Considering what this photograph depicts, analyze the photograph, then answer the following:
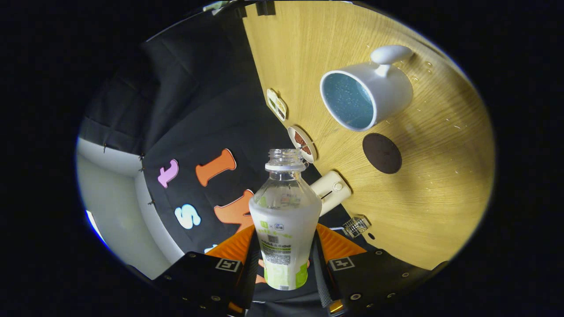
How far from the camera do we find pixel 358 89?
130mm

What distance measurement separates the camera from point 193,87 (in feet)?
2.573

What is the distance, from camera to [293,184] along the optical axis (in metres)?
0.108

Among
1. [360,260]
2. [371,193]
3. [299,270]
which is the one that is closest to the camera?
[360,260]

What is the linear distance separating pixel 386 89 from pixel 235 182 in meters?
0.810

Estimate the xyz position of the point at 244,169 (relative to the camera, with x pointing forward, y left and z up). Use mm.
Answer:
(786, 233, -35)

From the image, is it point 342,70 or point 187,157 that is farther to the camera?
point 187,157

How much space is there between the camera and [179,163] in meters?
0.842

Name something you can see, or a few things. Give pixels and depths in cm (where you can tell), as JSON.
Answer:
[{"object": "small wire basket", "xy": [356, 226]}, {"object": "clear plastic bottle", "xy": [284, 219]}, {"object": "wooden table", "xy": [441, 211]}, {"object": "dark round coaster", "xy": [382, 153], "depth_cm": 22.2}, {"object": "white mug", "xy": [367, 90], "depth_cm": 7.7}, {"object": "cream cylinder", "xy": [331, 190], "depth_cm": 43.4}]

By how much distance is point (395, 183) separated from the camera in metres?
0.224

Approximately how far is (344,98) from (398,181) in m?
0.206

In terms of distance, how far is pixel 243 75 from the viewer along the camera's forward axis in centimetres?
92.1

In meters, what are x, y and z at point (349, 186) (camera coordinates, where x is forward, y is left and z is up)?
(0.444, -0.211, -0.086)

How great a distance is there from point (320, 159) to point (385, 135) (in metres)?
0.354

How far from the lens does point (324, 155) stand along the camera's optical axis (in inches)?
19.08

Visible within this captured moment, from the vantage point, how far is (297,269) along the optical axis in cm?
11.0

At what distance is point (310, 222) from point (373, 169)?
25.0cm

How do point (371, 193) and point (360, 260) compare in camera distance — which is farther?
point (371, 193)
